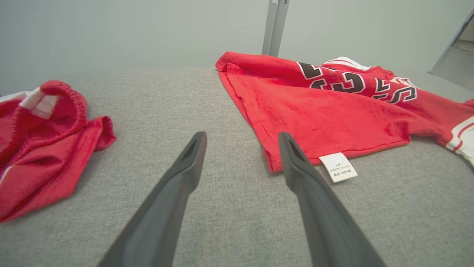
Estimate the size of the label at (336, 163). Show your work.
Real size ≈ 2.8 cm
Edges: (331, 154), (346, 179)
Size in the image = √((346 − 331)² + (179 − 154)²) = 29 px
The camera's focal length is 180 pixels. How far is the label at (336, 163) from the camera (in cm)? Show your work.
Distance = focal length × real size ÷ size in the image = 180 × 2.8 ÷ 29 = 17.4 cm
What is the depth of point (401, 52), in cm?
83.8
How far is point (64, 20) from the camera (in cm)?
49.7
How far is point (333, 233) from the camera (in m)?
0.056
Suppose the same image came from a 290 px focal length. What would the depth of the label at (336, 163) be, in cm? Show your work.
Distance = focal length × real size ÷ size in the image = 290 × 2.8 ÷ 29 = 28.0 cm
